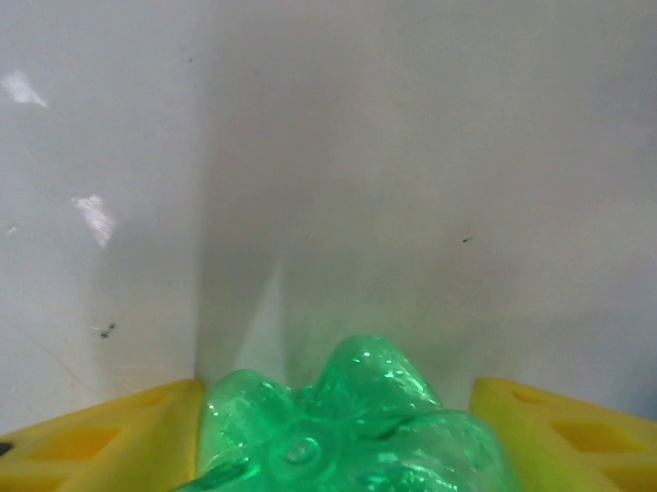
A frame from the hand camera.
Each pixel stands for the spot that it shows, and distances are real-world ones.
The segment joining the spot at pixel column 377, row 44 and the spot at pixel column 382, row 296 has a length of 50 mm.
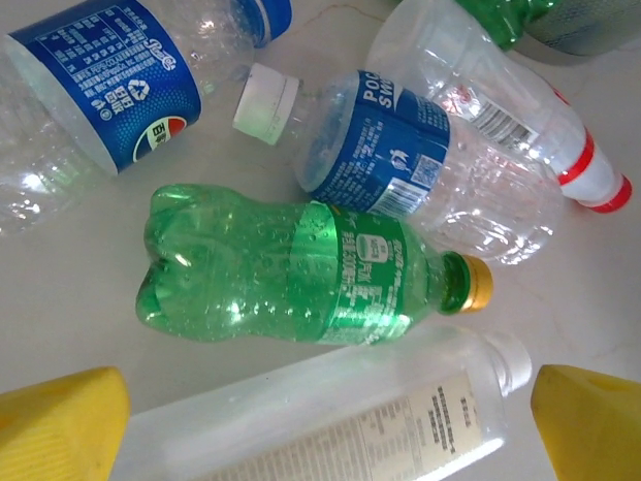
The segment joining the spot at pixel column 512, row 471 and the spot at pixel column 49, row 38 has a length of 309 mm.
